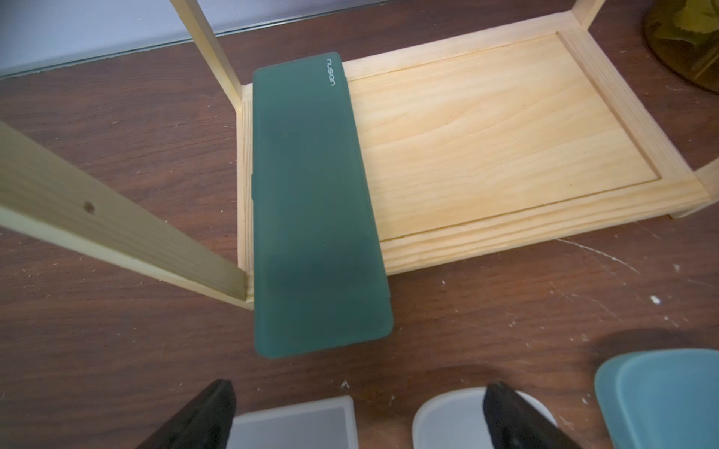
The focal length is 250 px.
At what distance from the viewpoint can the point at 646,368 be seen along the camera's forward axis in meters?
0.13

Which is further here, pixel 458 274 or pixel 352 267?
pixel 458 274

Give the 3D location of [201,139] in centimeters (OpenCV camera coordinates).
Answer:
(-15.0, -8.8, 24.0)

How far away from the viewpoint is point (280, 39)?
0.937ft

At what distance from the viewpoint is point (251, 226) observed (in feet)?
0.56

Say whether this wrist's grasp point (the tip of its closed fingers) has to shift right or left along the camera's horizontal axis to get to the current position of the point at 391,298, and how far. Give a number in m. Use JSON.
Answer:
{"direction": "right", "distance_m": 0.022}

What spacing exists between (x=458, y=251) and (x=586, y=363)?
0.314 feet

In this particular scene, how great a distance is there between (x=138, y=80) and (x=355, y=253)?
1.083 feet

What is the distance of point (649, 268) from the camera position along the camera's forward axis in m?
0.17

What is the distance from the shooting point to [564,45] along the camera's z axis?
216mm

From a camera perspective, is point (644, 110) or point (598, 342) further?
point (644, 110)

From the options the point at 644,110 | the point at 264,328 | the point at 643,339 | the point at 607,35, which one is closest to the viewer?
the point at 264,328

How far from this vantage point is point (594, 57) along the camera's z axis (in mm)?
205

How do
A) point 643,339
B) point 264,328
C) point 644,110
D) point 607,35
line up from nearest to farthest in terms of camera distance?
point 264,328
point 643,339
point 644,110
point 607,35

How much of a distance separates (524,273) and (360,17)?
304 mm

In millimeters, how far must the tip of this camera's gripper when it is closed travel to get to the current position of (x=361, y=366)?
68

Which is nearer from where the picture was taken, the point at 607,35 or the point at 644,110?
the point at 644,110

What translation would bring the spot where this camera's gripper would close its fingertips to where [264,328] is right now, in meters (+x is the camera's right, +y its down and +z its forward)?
(-0.049, -0.007, 0.035)

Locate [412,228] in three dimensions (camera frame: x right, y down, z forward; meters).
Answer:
(0.036, -0.006, 0.168)

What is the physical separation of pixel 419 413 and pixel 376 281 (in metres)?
0.08

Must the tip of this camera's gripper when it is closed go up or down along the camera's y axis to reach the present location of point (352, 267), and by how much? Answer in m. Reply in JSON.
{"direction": "up", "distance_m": 0.036}

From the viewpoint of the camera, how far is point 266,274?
140 millimetres

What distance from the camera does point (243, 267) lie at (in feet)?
0.54

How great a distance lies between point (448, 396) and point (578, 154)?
0.591 feet

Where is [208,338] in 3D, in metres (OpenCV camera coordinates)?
(-0.104, 0.065, 0.174)

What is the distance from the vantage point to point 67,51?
1.042 ft

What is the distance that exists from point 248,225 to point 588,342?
0.23m
